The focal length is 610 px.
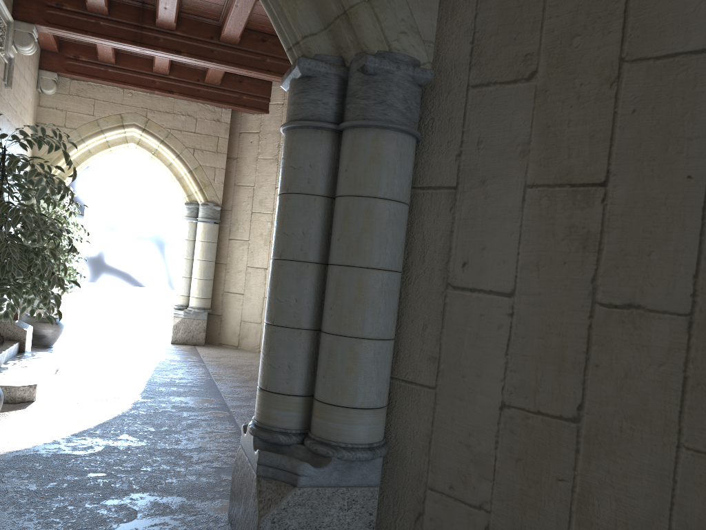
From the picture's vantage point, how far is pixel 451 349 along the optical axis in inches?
80.0

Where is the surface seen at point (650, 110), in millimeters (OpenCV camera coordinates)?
(804, -495, 1651)

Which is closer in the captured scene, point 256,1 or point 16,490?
point 16,490

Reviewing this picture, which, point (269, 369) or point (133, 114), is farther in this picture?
point (133, 114)

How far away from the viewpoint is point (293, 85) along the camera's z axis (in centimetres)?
214

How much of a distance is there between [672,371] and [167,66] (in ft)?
21.6

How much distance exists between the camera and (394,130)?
78.9 inches

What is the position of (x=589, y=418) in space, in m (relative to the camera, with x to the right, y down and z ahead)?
(0.66, 0.35, 1.71)

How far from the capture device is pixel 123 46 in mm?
5673

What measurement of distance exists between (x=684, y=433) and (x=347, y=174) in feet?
4.08

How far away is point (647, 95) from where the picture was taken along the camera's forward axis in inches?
65.3

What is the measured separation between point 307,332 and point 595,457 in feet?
3.23

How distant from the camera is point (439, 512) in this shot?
6.65ft

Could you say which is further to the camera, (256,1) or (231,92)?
(231,92)

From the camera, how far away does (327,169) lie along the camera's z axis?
82.9 inches

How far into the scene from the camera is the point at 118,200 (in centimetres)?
890

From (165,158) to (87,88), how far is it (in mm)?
1116

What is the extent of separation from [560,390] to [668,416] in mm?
290

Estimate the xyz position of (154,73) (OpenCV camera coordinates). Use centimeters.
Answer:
(-231, -255, 708)

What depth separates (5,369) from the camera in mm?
4329

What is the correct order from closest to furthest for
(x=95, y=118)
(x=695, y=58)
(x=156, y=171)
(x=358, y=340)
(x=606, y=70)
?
(x=695, y=58), (x=606, y=70), (x=358, y=340), (x=95, y=118), (x=156, y=171)

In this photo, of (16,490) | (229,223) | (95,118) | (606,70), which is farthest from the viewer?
(229,223)

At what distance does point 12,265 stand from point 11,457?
0.91m
